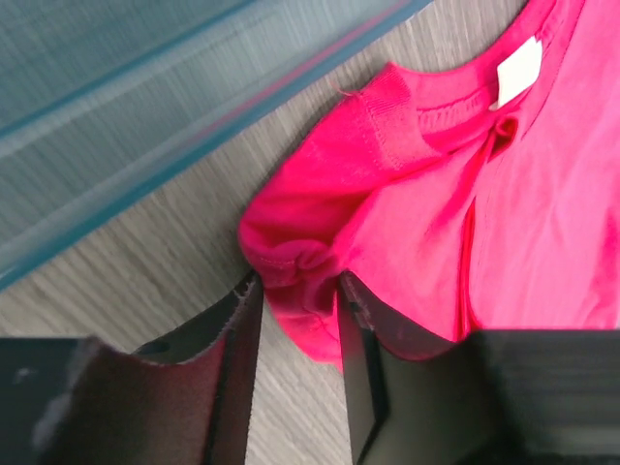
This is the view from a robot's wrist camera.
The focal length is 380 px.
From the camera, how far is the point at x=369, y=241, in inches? I'd estimate 6.5 in.
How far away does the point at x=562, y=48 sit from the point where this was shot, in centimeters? Roughly 22.9 cm.
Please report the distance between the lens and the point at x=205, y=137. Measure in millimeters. Roughly 127 mm from the viewpoint.
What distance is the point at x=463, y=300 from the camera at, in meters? 0.213 m or so.
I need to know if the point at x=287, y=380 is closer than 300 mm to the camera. Yes.
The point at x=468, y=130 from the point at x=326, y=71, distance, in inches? About 3.3 in.
